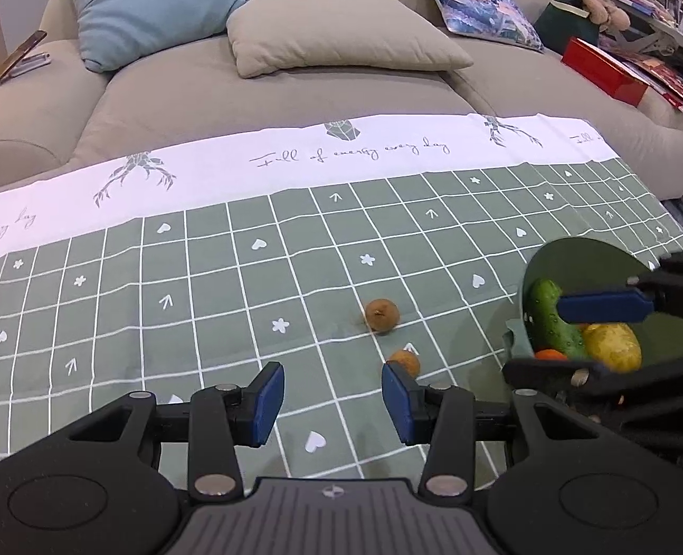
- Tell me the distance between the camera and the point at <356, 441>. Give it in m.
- 0.264 metres.
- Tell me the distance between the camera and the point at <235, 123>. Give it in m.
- 0.538 metres.
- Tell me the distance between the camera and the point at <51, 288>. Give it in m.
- 0.324 metres.
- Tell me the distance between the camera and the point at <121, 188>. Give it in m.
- 0.430 metres.
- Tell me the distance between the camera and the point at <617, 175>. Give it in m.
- 0.547 metres.
